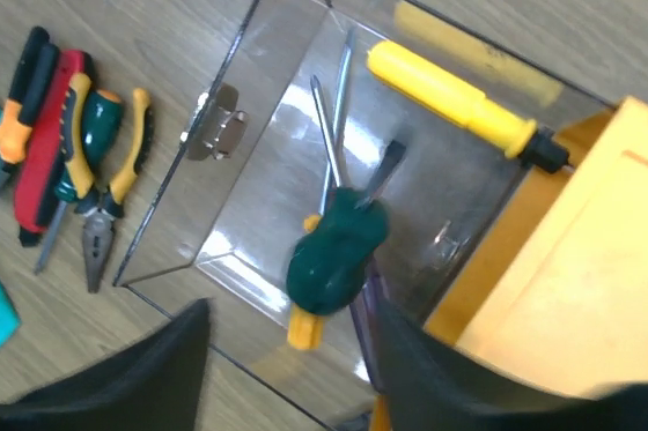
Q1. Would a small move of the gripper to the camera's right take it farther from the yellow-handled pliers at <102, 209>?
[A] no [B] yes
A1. [B]

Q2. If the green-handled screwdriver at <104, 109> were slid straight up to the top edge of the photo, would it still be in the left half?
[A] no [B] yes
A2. [B]

